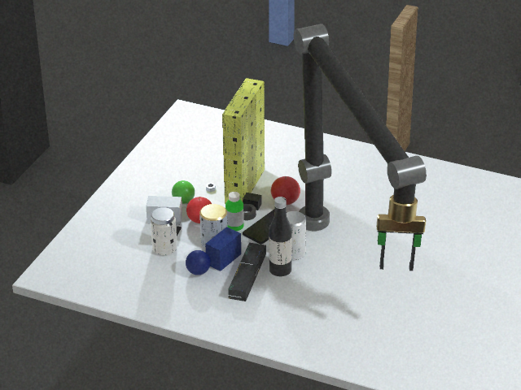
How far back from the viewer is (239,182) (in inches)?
161.57

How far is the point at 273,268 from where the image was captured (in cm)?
389.4

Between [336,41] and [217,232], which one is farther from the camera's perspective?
[336,41]

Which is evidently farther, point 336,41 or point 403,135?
point 336,41

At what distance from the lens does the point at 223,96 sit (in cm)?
621.5

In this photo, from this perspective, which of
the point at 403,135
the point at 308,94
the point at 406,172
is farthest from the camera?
the point at 403,135

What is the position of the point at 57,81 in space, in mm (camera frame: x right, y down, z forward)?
(-875, -489, 6323)

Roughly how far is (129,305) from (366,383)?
668 mm

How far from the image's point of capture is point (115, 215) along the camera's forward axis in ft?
13.542

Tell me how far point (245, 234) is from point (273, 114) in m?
2.103

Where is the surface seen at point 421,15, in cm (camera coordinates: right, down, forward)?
(74.0, -82.6, 675.9)

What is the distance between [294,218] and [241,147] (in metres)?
0.270

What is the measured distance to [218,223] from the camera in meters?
3.937

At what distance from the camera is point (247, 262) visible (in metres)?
3.898

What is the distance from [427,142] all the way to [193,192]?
1.984 metres

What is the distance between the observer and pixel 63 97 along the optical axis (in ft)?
20.412

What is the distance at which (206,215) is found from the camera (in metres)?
3.940
